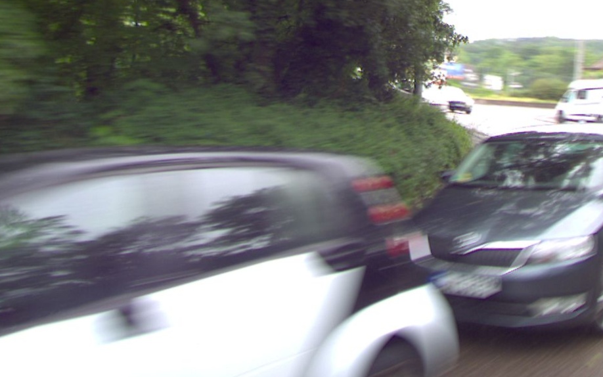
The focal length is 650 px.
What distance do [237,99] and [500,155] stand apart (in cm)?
480

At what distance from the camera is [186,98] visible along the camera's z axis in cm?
927

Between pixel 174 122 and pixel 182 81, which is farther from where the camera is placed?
pixel 182 81

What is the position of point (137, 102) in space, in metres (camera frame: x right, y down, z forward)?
(-2.24, -1.15, 9.05)

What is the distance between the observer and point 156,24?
1130cm

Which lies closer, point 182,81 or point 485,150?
point 485,150

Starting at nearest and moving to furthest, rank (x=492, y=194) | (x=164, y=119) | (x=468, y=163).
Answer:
(x=492, y=194) < (x=468, y=163) < (x=164, y=119)

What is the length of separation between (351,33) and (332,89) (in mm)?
1151

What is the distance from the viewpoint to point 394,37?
40.1 ft

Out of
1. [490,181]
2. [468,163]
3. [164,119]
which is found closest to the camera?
[468,163]

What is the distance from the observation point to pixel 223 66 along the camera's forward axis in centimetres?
1311

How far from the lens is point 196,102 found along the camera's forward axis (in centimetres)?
916

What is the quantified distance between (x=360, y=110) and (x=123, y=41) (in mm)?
4959

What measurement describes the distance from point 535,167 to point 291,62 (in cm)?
622

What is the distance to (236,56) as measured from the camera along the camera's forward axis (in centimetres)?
1110

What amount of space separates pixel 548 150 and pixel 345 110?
450 centimetres

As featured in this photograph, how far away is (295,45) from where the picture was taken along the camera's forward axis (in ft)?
36.4

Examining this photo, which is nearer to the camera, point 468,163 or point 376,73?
point 468,163

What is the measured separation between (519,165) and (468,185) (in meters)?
1.28

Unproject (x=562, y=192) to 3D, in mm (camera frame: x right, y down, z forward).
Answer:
(2029, 34, 4983)

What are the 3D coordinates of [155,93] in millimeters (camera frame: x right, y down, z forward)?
(-2250, -1412, 10128)

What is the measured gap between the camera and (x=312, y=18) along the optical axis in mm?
10897

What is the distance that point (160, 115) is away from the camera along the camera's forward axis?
27.8ft
